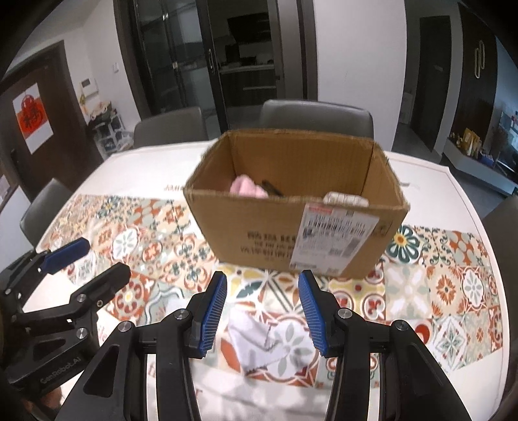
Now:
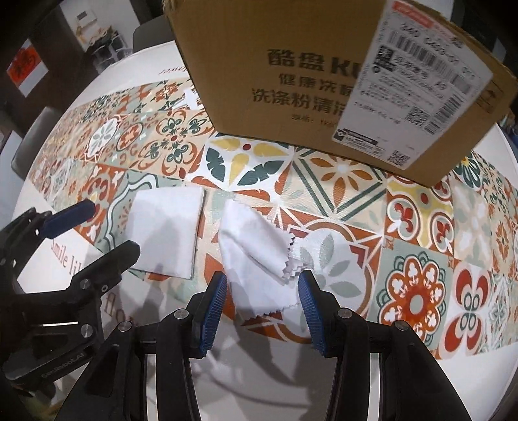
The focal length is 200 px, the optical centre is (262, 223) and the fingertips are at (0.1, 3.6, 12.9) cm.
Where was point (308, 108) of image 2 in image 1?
[272, 255]
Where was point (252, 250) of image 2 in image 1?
[246, 334]
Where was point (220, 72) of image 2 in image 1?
[221, 237]
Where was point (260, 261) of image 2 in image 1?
[251, 339]
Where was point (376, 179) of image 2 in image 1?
[321, 284]
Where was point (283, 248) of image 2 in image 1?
[264, 332]
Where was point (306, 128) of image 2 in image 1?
[273, 263]
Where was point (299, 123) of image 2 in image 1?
[268, 261]
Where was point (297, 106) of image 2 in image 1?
[266, 254]
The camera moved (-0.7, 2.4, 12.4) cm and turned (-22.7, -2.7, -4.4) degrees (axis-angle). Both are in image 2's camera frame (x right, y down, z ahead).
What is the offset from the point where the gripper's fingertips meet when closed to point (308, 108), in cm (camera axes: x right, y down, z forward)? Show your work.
Same point in image 1: (272, 255)
Lens distortion: too large to triangulate
Estimated depth ≈ 12.3 cm
Right of the camera ≈ 3.3 cm
Down from the camera ≈ -8.2 cm
Offset = (right, down, depth) − fingertips = (3.3, -8.2, 12.3) − (0.1, 3.6, 12.9) = (3.2, -11.8, -0.6) cm
Is that point where the fingertips would close? no
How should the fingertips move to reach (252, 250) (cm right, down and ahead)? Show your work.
Same point in image 1: (246, 334)
Lens distortion: too large to triangulate
Estimated depth ≈ 13.2 cm
Right of the camera = (x − centre x) × depth / focal length = (252 − 262) × 13.2 / 200 = -0.7 cm
Down from the camera = (y − centre y) × depth / focal length = (250 − 223) × 13.2 / 200 = 1.8 cm
Offset = (right, down, depth) − fingertips = (-0.7, 1.8, 13.2) − (0.1, 3.6, 12.9) = (-0.8, -1.8, 0.3) cm
Is that point where the fingertips would close? maybe
